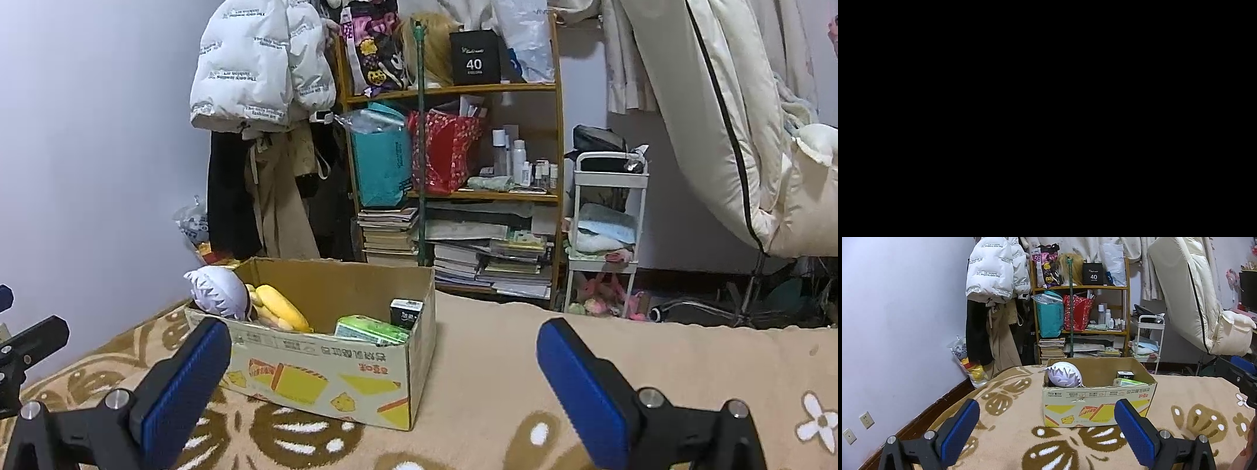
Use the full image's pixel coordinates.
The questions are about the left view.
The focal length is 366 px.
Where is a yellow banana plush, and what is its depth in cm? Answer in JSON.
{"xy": [280, 305], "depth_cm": 40.8}
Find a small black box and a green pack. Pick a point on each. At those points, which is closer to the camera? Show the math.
Small black box: at (406, 310), depth ≈ 39.0 cm
Green pack: at (371, 330), depth ≈ 31.9 cm
Compare the depths: 31.9 < 39.0
Answer: green pack
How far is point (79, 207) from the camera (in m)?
0.91
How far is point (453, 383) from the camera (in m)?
0.36
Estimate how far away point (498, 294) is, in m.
1.13
